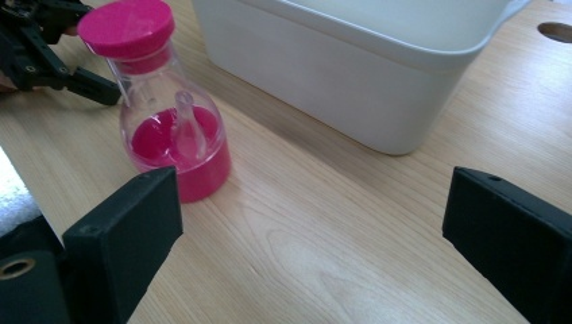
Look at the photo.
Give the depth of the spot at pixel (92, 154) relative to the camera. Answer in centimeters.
About 23.8 cm.
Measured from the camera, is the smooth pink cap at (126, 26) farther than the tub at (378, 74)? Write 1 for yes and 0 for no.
0
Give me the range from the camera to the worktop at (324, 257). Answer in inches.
7.2 in from the camera.
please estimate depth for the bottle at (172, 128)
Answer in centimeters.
Its depth is about 16.5 cm.
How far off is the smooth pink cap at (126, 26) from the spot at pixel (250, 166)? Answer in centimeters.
I'd say 12.5 cm.
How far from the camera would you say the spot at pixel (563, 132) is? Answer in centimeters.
Around 24.2 cm.
